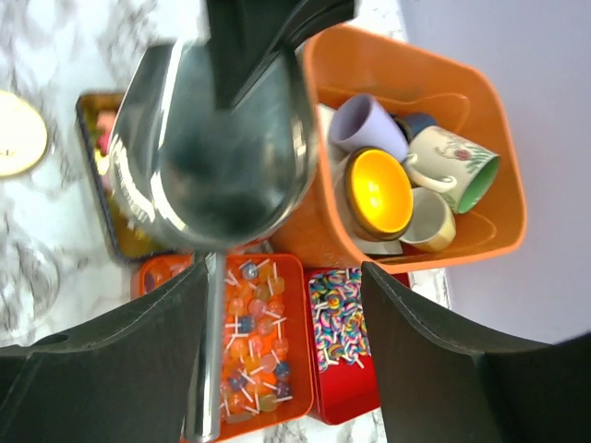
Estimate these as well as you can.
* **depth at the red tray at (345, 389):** 50 centimeters
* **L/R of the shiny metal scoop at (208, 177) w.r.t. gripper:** left
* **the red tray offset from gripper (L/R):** 7 centimeters right
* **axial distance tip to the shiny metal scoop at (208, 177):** 9 centimeters
